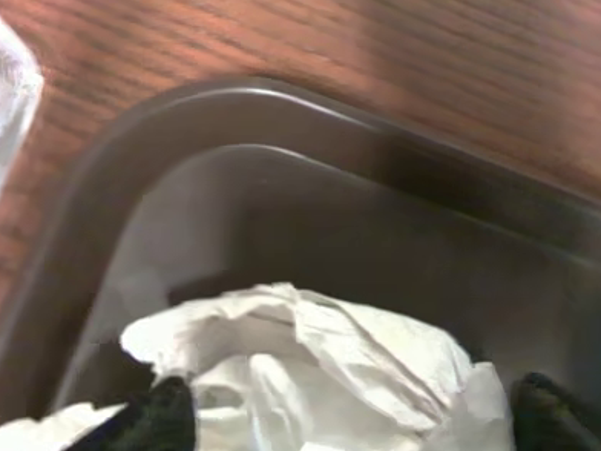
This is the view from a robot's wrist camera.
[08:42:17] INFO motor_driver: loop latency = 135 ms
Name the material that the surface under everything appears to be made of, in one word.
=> Wood
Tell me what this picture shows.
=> A crumpled white paper or tissue lies in a dark brown tray on a reddish-brown wood-grain surface, with part of a clear object at the left edge.
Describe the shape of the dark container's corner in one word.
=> Rounded
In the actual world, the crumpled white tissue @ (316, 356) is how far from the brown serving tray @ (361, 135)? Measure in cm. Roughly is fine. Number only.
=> 6
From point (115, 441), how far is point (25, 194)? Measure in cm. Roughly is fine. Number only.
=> 9
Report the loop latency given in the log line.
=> The loop latency is 135 ms.
